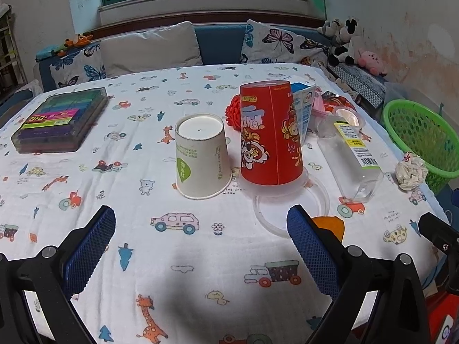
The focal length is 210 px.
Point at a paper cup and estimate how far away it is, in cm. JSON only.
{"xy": [202, 156], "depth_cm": 22.0}
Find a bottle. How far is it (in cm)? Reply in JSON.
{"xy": [356, 172], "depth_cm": 20.5}
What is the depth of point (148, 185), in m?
0.276
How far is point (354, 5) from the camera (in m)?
0.955
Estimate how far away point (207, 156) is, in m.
0.221
